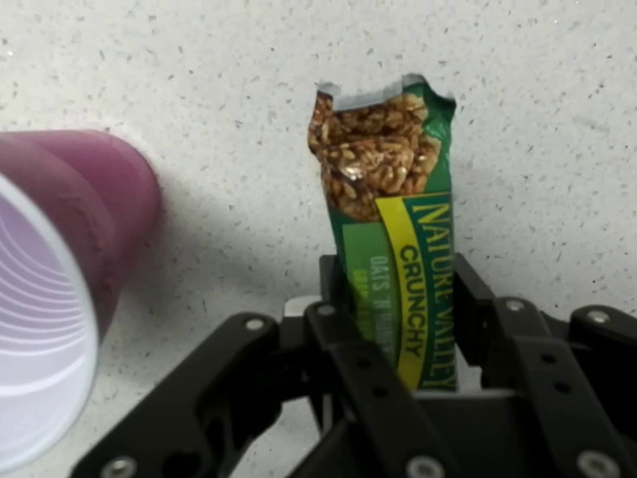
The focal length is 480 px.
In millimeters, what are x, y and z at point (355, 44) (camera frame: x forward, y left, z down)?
(201, -15, -81)

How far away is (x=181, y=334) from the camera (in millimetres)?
244

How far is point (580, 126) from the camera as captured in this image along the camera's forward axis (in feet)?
0.712

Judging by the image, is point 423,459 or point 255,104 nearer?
point 423,459

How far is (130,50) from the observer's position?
0.649ft

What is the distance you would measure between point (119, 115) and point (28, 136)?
0.202ft

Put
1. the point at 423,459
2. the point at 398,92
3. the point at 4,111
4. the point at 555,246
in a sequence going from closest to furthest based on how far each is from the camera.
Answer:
the point at 423,459, the point at 398,92, the point at 4,111, the point at 555,246

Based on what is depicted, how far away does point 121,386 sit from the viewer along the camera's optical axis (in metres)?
0.252

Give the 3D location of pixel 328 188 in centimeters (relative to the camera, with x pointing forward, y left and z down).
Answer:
(14.5, -0.3, -1.5)

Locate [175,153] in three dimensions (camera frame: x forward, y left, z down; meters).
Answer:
(0.213, 0.064, -0.038)

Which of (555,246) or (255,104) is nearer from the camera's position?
(255,104)

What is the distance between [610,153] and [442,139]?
0.413ft

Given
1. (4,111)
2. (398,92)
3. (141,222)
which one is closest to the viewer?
(398,92)

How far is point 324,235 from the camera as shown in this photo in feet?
0.752

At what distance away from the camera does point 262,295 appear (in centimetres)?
23.8

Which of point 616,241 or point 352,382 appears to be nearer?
point 352,382

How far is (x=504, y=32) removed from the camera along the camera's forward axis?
202mm

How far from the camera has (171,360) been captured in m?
0.249

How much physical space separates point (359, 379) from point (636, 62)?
0.658 ft

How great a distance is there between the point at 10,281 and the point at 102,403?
0.102 meters

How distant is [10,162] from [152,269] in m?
0.130

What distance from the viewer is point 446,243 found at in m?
0.146

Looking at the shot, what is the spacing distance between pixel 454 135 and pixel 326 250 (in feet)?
0.256
